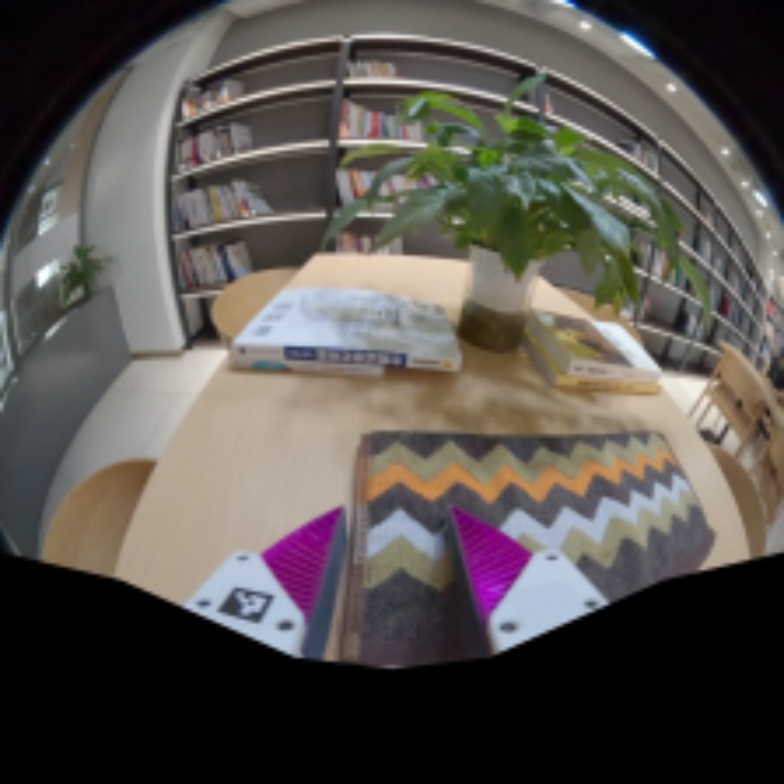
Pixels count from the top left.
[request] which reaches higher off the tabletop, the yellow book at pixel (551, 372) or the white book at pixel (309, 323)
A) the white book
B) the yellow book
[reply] A
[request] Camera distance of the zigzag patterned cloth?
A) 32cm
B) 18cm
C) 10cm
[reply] B
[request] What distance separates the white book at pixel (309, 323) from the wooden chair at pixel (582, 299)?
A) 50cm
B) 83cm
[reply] B
